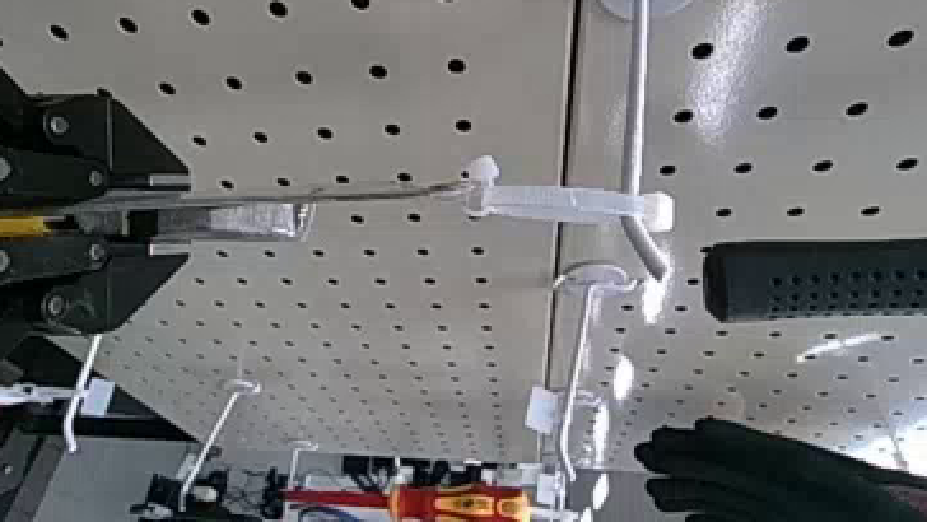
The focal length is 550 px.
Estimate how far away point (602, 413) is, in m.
0.46
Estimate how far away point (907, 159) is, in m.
0.21
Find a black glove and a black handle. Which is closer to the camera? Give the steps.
Black glove: pixel (744, 477), depth ≈ 35.2 cm
Black handle: pixel (772, 281), depth ≈ 15.1 cm
Comparison: 15.1 < 35.2
Closer to the camera: black handle
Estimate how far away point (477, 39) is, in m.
0.19
